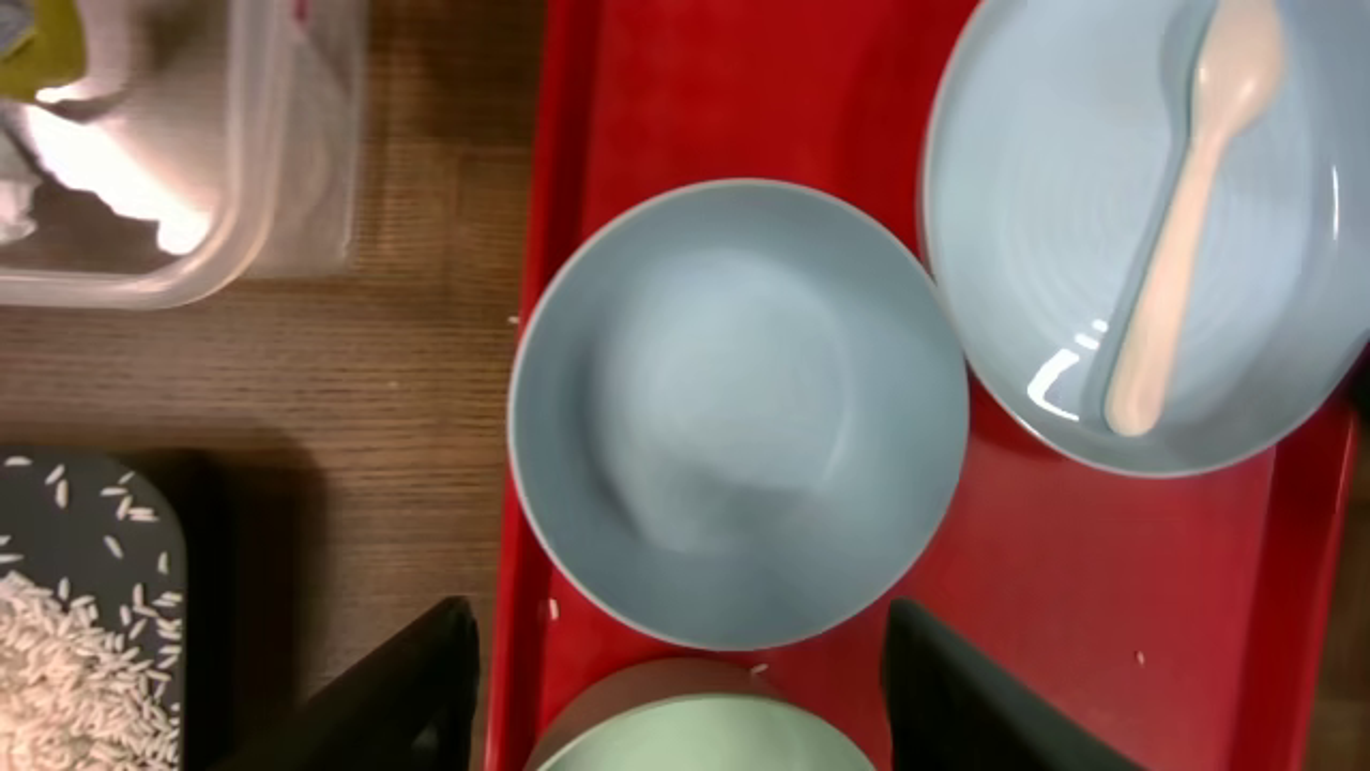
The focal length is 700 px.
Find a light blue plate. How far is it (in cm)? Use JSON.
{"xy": [1058, 135], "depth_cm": 23.1}
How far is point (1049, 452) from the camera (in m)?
0.246
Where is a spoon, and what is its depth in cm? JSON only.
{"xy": [1238, 71], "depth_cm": 23.4}
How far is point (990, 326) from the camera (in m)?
0.232
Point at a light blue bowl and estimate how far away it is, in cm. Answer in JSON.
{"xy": [739, 418], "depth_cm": 22.3}
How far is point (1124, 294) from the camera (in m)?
0.241
